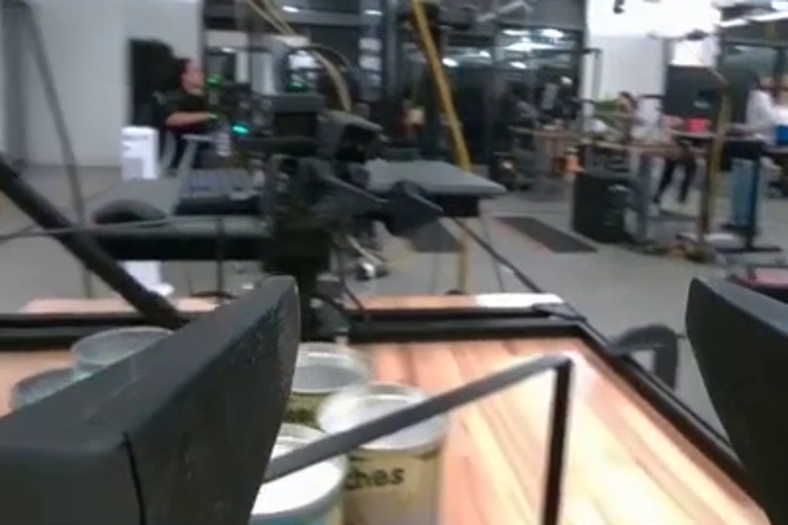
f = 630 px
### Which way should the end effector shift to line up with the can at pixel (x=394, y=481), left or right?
left

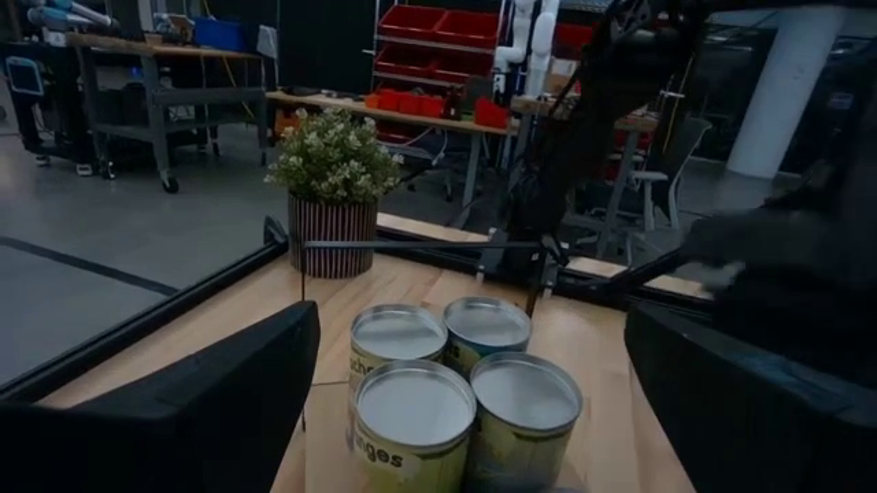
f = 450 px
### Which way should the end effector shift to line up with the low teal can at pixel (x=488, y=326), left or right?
right

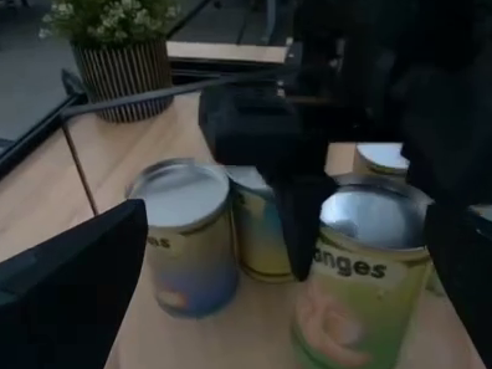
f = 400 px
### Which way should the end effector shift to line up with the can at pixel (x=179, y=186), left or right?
left

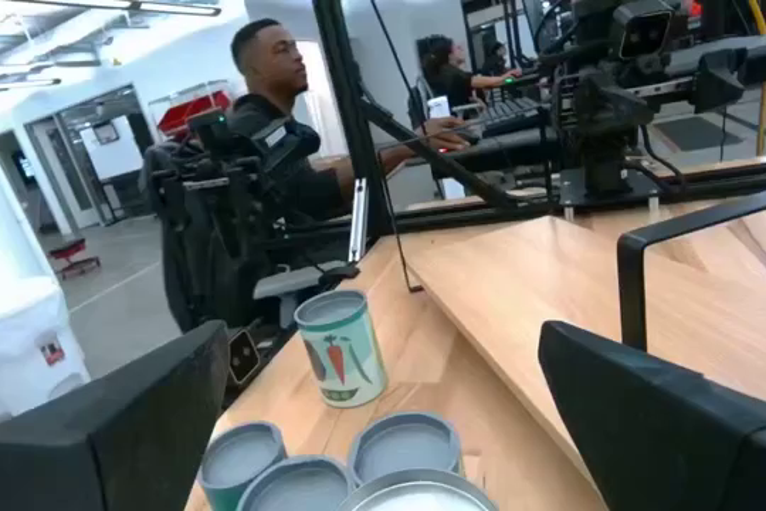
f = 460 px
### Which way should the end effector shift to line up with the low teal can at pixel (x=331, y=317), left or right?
left

